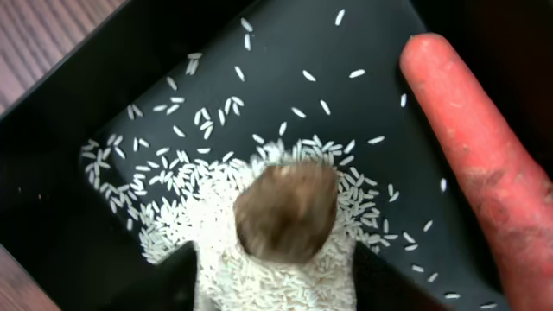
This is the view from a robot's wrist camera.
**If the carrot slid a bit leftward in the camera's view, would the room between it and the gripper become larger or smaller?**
smaller

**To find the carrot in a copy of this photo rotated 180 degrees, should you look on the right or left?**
left

